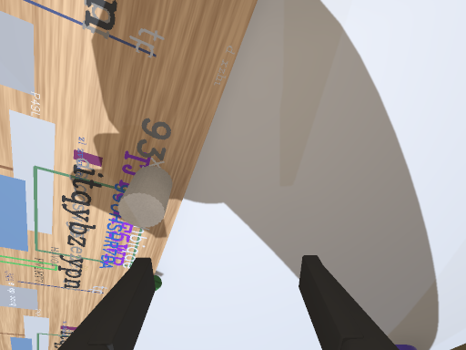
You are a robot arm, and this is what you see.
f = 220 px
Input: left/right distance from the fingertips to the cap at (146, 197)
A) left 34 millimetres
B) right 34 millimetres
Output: A) left 34 millimetres
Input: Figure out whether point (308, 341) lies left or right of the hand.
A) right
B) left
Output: A) right
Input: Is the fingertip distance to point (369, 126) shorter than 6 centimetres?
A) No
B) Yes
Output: A) No
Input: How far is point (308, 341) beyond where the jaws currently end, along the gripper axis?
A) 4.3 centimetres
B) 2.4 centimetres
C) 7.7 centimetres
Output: C) 7.7 centimetres
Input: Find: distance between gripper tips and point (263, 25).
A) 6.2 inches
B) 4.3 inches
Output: B) 4.3 inches
